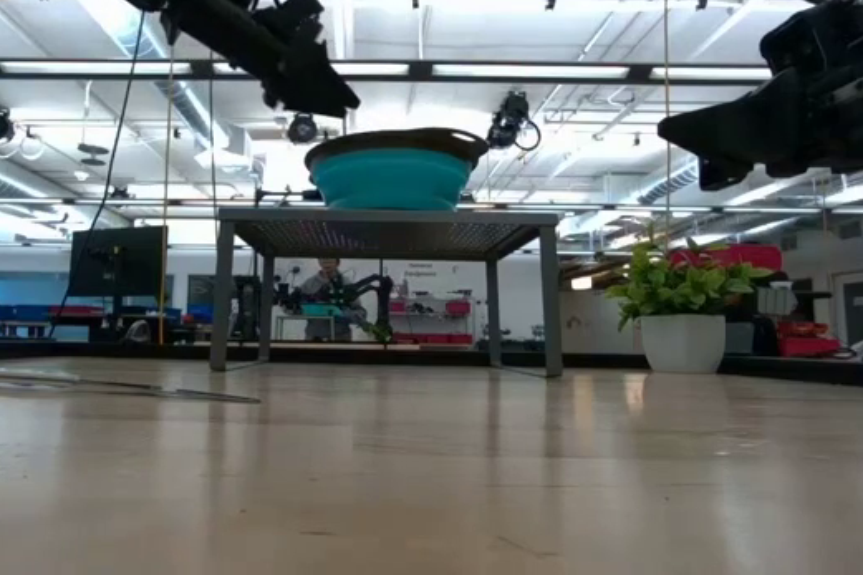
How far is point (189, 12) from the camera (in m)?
0.562
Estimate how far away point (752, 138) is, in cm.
37.2
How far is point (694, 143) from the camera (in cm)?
38.7
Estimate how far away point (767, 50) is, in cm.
41.1
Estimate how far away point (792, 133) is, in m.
0.353
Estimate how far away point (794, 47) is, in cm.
38.8
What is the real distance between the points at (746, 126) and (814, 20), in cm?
7.9
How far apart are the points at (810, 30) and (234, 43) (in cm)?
49.4
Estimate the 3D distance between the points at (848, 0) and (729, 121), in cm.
9.6
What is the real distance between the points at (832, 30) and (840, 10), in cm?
1.3
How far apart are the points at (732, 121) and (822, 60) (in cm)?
7.0
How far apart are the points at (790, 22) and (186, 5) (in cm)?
52.4
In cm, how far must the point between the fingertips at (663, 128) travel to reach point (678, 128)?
1.0
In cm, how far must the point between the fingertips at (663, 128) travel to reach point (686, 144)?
2.1
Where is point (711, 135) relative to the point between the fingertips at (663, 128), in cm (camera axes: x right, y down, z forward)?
2.6, 0.9, -1.4
